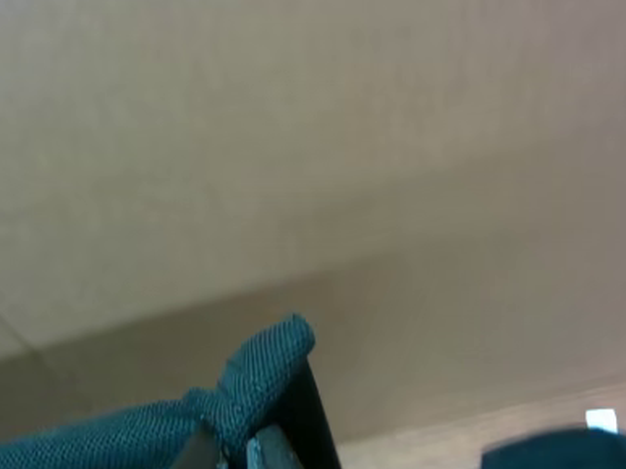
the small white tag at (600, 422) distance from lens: 56.2 centimeters
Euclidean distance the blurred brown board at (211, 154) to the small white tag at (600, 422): 48.9 centimeters
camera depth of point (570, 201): 39.7 centimeters
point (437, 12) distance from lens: 28.1 centimeters
